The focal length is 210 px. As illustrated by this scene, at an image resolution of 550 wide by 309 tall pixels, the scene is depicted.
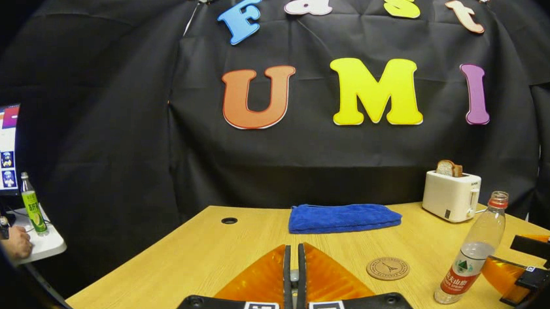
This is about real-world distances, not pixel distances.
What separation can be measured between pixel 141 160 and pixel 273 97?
595mm

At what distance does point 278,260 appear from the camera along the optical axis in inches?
4.74

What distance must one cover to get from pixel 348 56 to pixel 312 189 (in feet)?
1.96

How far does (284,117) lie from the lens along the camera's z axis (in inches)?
29.70

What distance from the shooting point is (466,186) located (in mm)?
392

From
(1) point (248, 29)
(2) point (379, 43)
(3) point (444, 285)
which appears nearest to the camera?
(3) point (444, 285)

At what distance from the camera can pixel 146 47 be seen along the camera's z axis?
0.69 meters

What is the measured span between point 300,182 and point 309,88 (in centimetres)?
39.9

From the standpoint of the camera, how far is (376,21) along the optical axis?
2.178 ft

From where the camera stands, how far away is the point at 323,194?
28.24 inches

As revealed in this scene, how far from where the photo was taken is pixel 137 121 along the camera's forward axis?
693 mm

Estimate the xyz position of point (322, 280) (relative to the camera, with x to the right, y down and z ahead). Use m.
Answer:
(0.024, 0.078, 0.092)

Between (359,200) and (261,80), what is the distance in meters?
0.65

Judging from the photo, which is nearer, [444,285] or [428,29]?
[444,285]

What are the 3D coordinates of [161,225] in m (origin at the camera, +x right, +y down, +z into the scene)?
(-0.490, 0.334, 0.751)

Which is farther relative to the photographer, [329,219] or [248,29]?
[248,29]

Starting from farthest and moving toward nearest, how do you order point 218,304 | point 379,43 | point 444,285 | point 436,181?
1. point 379,43
2. point 436,181
3. point 444,285
4. point 218,304

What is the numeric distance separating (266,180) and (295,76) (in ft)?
1.54

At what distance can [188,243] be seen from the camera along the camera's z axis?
45.9 cm

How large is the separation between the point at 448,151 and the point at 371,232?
477 millimetres

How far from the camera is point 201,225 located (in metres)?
0.59

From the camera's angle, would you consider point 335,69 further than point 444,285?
Yes

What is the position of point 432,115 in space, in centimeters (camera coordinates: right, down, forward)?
(57.7, -16.8, 60.1)
